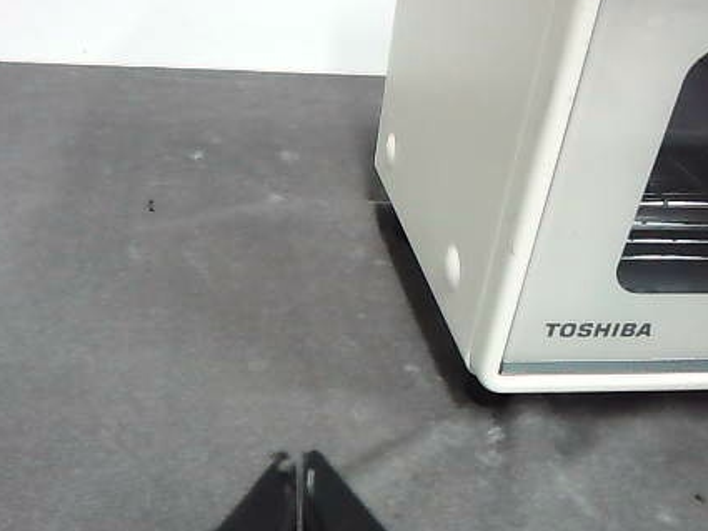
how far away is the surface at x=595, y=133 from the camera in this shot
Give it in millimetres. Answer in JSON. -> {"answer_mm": 240}
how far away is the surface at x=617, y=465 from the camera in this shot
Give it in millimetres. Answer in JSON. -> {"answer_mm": 301}
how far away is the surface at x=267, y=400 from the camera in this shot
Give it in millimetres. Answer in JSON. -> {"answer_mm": 308}
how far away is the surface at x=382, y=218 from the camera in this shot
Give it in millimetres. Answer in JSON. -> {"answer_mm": 461}
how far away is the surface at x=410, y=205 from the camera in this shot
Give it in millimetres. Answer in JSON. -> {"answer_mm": 377}
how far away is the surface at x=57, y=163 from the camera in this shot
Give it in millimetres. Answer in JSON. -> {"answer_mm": 480}
